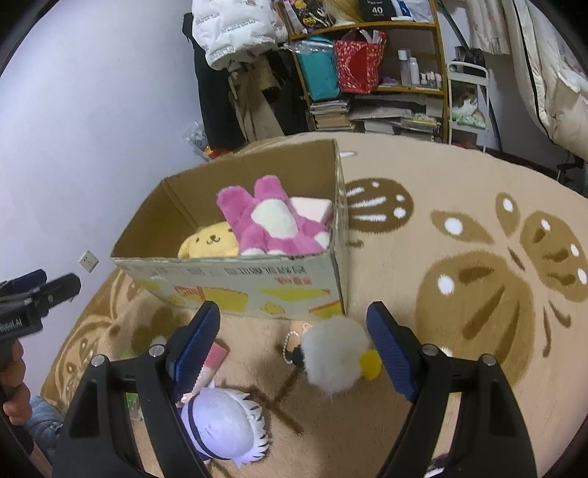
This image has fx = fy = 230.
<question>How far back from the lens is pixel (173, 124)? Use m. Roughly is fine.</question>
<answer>Approximately 0.98 m.</answer>
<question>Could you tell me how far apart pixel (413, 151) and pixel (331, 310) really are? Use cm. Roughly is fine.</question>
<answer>Around 35 cm, point to point.</answer>
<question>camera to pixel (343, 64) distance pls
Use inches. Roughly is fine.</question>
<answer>Looks like 28 in.</answer>
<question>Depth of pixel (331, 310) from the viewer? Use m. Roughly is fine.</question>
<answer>Looks like 0.18 m.</answer>
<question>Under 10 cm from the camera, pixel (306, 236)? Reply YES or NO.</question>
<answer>NO</answer>
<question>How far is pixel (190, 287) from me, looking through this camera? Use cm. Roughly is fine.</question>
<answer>Approximately 19 cm.</answer>
